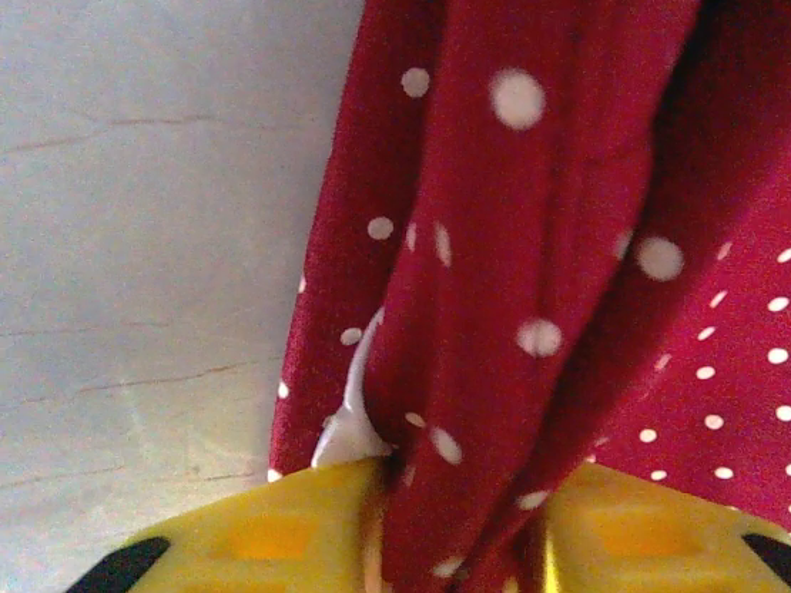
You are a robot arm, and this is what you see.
Say how the jaws should travel, in their own frame, to arrive at the red skirt located at (570, 137).
a) right 10mm / up 61mm / back 17mm
b) right 10mm / down 61mm / back 17mm
Answer: a
